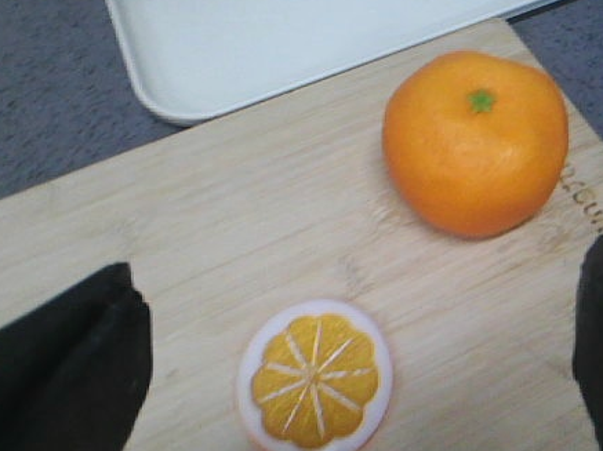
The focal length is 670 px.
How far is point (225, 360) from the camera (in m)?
0.257
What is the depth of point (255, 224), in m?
0.290
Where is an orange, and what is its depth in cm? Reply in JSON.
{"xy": [475, 134], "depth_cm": 25.0}
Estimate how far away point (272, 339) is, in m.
0.257
